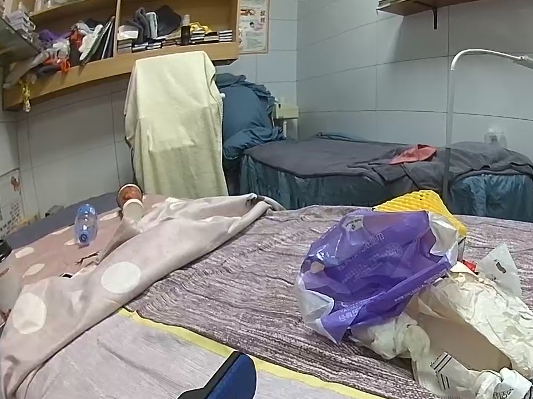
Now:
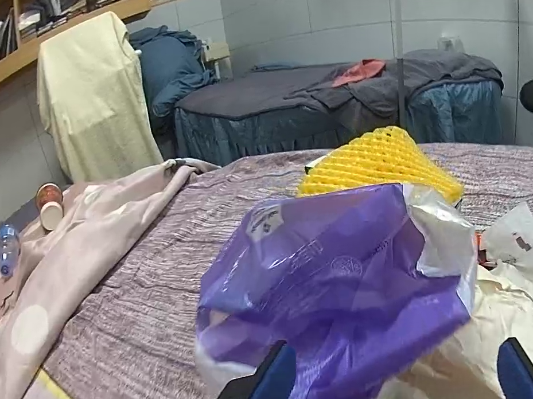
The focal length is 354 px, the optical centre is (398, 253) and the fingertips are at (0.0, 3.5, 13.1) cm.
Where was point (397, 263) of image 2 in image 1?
[420, 252]
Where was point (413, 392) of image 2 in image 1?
[418, 328]
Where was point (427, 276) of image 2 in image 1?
[434, 256]
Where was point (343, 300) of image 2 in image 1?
[388, 271]
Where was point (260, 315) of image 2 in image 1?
[339, 272]
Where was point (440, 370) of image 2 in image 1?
[435, 310]
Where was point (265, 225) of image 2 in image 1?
[352, 225]
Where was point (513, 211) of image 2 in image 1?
[497, 248]
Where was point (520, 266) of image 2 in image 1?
[498, 282]
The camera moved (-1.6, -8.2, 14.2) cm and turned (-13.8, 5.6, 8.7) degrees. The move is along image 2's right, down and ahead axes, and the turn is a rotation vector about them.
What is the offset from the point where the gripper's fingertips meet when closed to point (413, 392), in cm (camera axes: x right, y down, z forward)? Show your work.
Same point in image 1: (418, 328)
Lens distortion: small
Corrected for the turn = (418, 328) rotated by (13.8, -5.6, -8.7) degrees = (388, 241)
Shift in y = 241 - 392 = -151 px
Pixels from centre = 241 - 253 = -12 px
Depth = (focal length · move down - pixels from centre · move ahead) / shift = (354 · (-8.2) - (-12) · 14.2) / (-151) = (-2902.8 - (-170.4)) / (-151) = -2732.4 / (-151) = 18.1 cm
Right of the camera ≈ 0.8 cm
Down from the camera ≈ 7.6 cm
Offset = (right, down, depth) - fingertips = (0.8, 7.6, 18.1) - (0.0, 3.5, 13.1) = (0.8, 4.1, 5.0) cm
If I closed now, would that point be between the fingertips? no
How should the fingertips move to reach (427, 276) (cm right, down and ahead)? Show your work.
Same point in image 1: (434, 256)
Lens distortion: small
Corrected for the turn = (434, 256) rotated by (13.8, -5.6, -8.7) degrees = (393, 167)
Shift in y = 167 - 276 = -109 px
Pixels from centre = 167 - 253 = -86 px
Depth = (focal length · move down - pixels from centre · move ahead) / shift = (354 · (-8.2) - (-86) · 14.2) / (-109) = (-2902.8 - (-1221.2)) / (-109) = -1681.6 / (-109) = 15.4 cm
Right of the camera = (x - centre x) · depth / focal length = (427 - 398) · 15.4 / 354 = 1.3 cm
Down from the camera = (y - centre y) · depth / focal length = (276 - 253) · 15.4 / 354 = 1.0 cm
Offset = (right, down, depth) - fingertips = (1.3, 1.0, 15.4) - (0.0, 3.5, 13.1) = (1.3, -2.5, 2.3) cm
If I closed now, would that point be between the fingertips? no
